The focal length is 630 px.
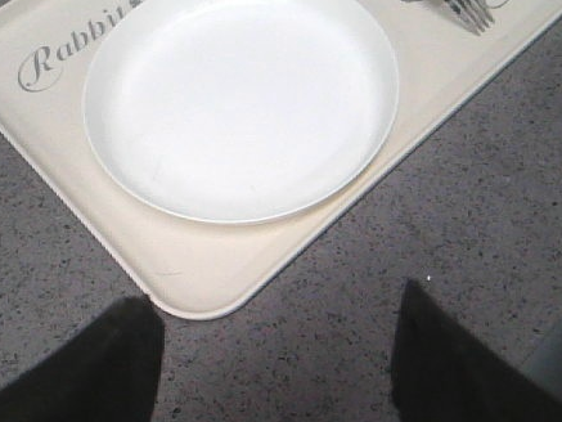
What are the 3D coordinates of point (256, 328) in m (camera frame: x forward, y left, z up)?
(0.319, 0.012, -0.059)

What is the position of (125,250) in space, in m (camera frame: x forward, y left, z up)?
(0.341, 0.084, -0.021)

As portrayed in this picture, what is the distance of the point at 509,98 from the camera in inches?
14.73

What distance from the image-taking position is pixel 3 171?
373mm

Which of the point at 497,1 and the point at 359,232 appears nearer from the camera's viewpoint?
the point at 359,232

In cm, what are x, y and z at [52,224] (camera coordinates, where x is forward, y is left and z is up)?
(35.5, 12.8, -0.8)

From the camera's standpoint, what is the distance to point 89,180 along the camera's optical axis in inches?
14.33

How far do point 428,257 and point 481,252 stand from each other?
0.090 feet

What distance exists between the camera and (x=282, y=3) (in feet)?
1.34

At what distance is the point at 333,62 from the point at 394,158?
0.260 ft

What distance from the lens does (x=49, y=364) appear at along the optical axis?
0.09 m

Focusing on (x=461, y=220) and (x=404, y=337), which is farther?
(x=461, y=220)

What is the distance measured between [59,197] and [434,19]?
10.04 inches

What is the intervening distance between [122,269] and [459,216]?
183 millimetres

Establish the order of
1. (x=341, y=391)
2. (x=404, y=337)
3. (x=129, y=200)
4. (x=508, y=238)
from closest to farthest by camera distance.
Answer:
(x=404, y=337)
(x=341, y=391)
(x=508, y=238)
(x=129, y=200)

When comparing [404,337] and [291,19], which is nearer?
[404,337]

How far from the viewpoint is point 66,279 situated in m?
0.34

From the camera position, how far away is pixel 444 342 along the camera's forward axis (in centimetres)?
9.8

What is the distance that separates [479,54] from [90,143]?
23.9cm

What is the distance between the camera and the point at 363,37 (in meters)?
0.39

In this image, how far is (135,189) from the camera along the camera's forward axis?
349 mm

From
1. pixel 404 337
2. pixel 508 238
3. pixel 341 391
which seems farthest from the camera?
pixel 508 238

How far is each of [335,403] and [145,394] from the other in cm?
20.4
